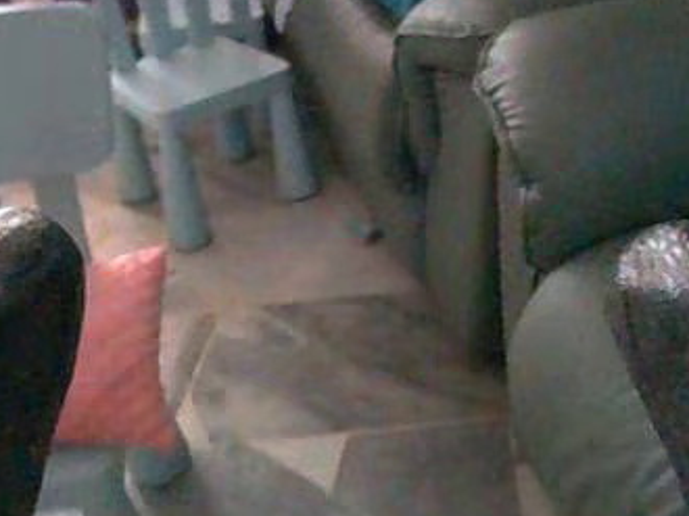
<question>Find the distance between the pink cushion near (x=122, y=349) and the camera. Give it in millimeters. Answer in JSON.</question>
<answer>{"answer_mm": 800}</answer>
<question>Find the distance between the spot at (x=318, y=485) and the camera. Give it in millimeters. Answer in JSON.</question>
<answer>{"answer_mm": 1107}</answer>
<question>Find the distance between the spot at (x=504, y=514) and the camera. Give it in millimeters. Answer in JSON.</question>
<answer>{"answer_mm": 1050}</answer>
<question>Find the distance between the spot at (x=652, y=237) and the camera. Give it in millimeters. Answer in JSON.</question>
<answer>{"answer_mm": 101}</answer>
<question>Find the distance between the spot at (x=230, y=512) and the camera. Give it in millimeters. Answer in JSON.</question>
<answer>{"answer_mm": 1084}</answer>
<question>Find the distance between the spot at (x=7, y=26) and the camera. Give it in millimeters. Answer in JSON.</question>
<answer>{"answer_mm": 842}</answer>
